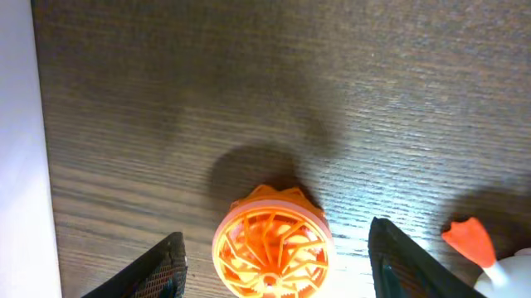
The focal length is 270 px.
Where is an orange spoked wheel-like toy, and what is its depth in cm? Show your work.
Position in the image: (271, 245)
Edge pixels: (213, 241), (332, 241)
Apparent size = 332 - 213 = 119 px
Physical size: about 4.9 cm
Depth = focal length * physical size / apparent size = 270 * 4.9 / 119 = 11.1 cm
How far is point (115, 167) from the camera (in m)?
0.134
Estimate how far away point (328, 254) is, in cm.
10.9
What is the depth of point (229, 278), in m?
0.114
